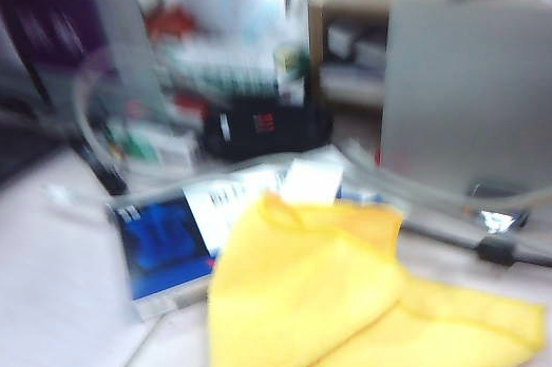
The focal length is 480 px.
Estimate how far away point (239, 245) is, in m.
0.295
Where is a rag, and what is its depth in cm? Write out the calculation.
Position in the image: (347, 321)
Edges: (208, 313), (538, 351)
Apparent span = sqrt((538 - 208)^2 + (351 - 313)^2) = 332 px
Actual span ≈ 18.8 cm
Depth = focal length * actual span / apparent span = 480 * 18.8 / 332 = 27.2 cm
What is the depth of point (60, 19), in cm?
40.2
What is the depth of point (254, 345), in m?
0.260
